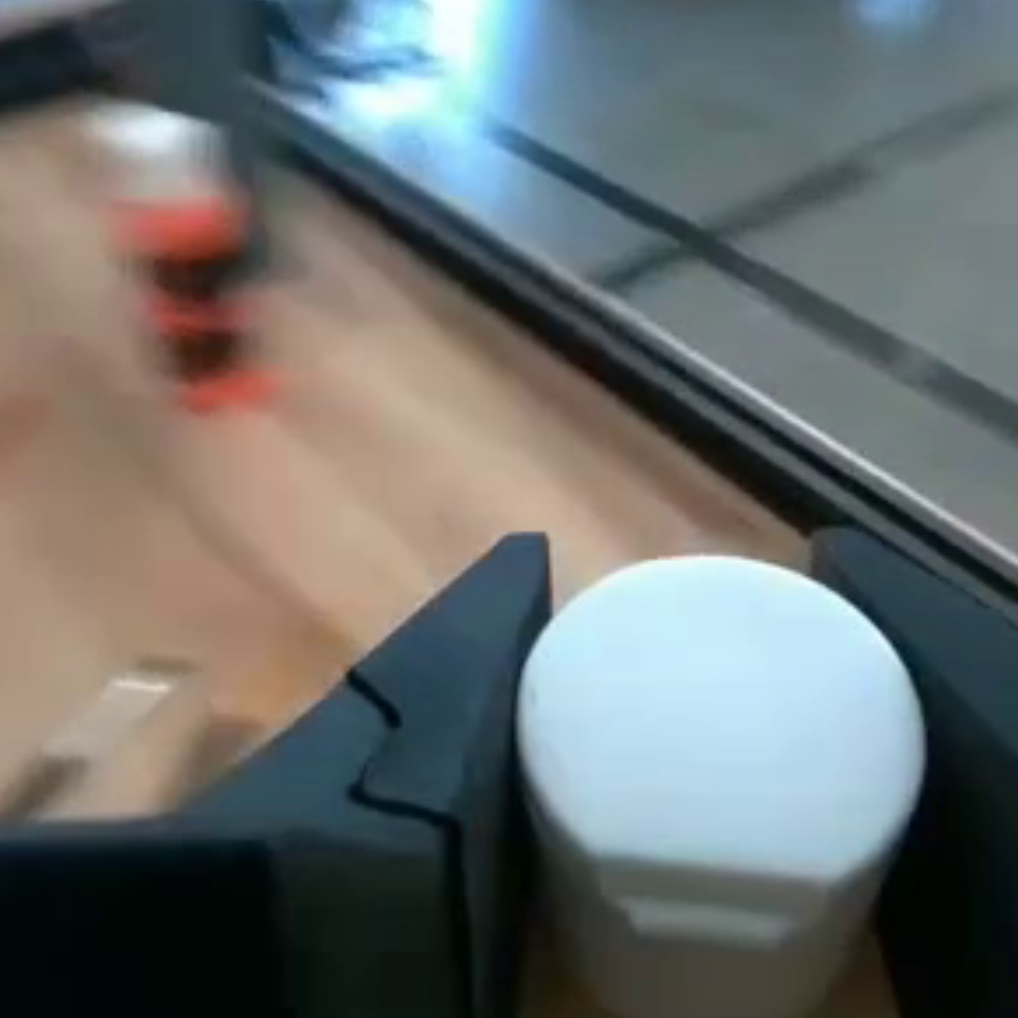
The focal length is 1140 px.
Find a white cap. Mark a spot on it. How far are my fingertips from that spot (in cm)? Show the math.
Where the fingertips would meet: pixel (705, 589), depth ≈ 10.9 cm
White cap: pixel (715, 750), depth ≈ 7.3 cm
Ahead = object depth - fingertip depth = 7.3 - 10.9 = -3.6 cm
Right of the fingertips ≈ -0.3 cm
Down from the fingertips ≈ 0.4 cm
Straight-line distance = √(ahead² + right² + down²) = √((-3.6)² + (-0.3)² + 0.4²) = 3.6 cm
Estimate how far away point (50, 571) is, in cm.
33.7
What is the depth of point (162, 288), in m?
0.363
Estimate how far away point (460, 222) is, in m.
0.467
